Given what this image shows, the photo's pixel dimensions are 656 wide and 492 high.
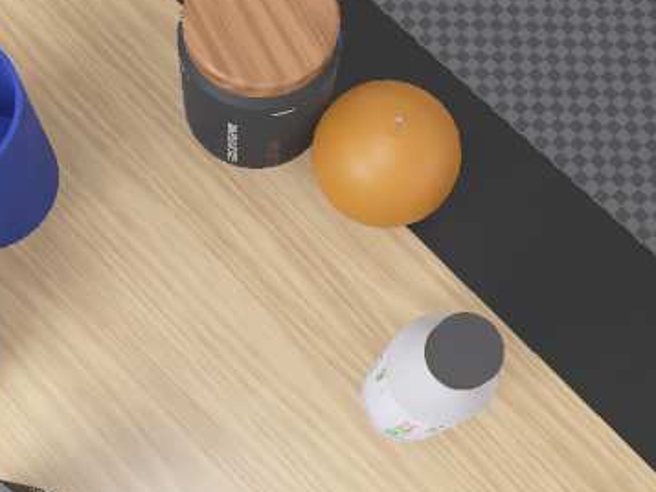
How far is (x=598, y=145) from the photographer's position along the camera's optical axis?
1.49 meters

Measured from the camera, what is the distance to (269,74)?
0.46 metres

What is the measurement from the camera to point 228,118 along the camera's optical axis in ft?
1.63

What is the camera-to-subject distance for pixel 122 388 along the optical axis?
1.715 feet

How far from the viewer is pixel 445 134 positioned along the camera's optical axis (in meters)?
0.51

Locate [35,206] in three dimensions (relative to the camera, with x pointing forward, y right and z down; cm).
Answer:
(52.1, -16.0, -2.2)

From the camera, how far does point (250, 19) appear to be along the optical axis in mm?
471

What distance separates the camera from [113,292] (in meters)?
0.54

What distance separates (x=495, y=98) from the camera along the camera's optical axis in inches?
59.07

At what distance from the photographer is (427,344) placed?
0.41 m

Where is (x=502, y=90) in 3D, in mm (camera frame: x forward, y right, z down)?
(1505, 265, -238)

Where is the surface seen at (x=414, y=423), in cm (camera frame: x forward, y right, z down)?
(45.7, 3.9, 8.2)
